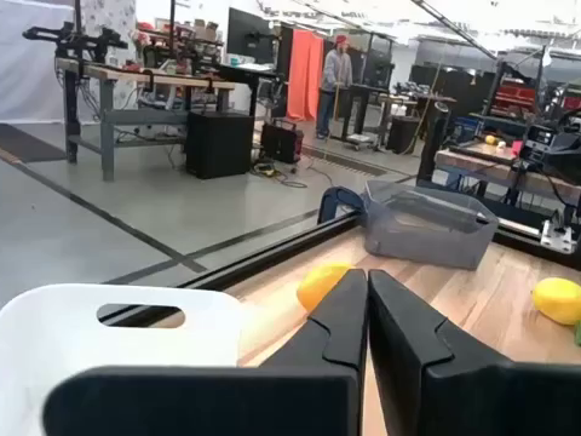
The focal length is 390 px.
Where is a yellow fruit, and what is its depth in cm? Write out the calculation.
Position in the image: (564, 302)
Edges: (553, 320), (574, 283)
Size in the image = sqrt((574 - 553)**2 + (320 - 283)**2) = 43 px
True size ~ 5.3 cm
Depth = focal length * true size / size in the image = 390 * 5.3 / 43 = 48.1 cm
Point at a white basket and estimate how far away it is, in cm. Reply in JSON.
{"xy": [45, 339], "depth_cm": 25.4}
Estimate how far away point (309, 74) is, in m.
5.127
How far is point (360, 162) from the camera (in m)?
5.232
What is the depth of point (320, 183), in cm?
413.6
